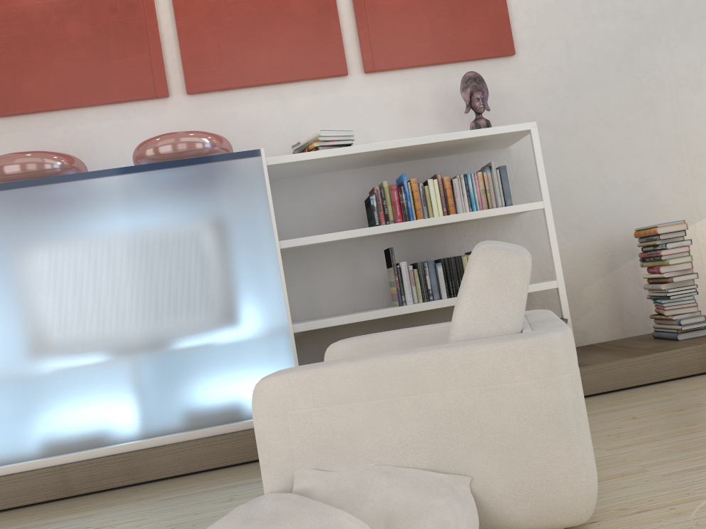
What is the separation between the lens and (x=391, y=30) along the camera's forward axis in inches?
159

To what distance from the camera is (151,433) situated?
10.2ft

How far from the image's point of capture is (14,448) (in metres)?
3.02

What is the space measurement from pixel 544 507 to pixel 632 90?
3454 mm

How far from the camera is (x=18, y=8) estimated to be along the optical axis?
376 cm

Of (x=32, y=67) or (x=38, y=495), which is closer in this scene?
(x=38, y=495)

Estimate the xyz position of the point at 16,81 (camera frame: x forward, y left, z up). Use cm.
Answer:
(374, 199, 108)

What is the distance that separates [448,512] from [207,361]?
1831 mm

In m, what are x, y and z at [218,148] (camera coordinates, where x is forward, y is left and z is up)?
(3.39, 0.72, 0.62)

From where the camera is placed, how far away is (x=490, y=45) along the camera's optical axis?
410 cm

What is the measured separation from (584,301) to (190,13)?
3.09 m

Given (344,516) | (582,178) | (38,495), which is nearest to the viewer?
(344,516)

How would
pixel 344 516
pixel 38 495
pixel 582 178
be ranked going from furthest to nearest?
1. pixel 582 178
2. pixel 38 495
3. pixel 344 516

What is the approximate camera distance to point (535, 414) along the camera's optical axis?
5.40 feet

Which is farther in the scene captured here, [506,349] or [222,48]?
[222,48]

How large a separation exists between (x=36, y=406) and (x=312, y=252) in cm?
173

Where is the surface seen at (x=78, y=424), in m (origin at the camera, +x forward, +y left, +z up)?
(3.07, 1.33, -0.78)

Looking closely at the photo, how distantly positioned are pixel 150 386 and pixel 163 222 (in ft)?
2.66

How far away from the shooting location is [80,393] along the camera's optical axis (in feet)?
10.1

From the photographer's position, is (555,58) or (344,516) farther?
(555,58)

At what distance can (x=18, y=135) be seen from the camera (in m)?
3.76

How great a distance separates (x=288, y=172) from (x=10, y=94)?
5.56 feet

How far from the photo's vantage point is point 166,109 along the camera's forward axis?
12.7 feet
